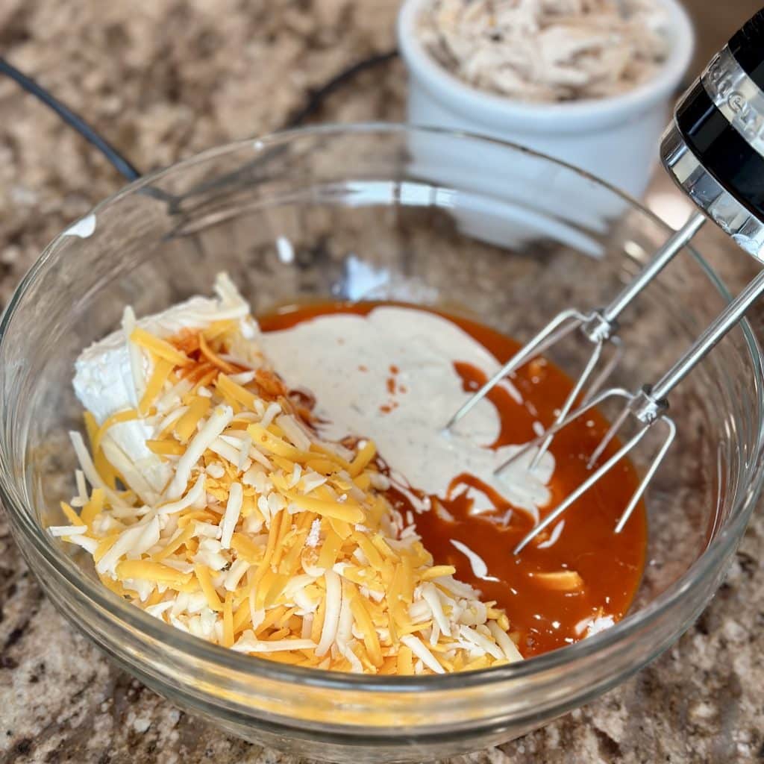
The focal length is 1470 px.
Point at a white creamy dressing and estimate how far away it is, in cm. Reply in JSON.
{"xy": [409, 412], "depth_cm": 54.4}
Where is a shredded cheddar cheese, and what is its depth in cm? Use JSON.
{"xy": [264, 521], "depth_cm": 45.1}
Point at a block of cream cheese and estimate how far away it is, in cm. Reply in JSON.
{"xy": [130, 375], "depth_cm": 49.8}
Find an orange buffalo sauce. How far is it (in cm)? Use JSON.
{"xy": [552, 559], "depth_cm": 50.1}
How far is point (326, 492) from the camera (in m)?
0.452
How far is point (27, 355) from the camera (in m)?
0.505
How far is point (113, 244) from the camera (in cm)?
54.7
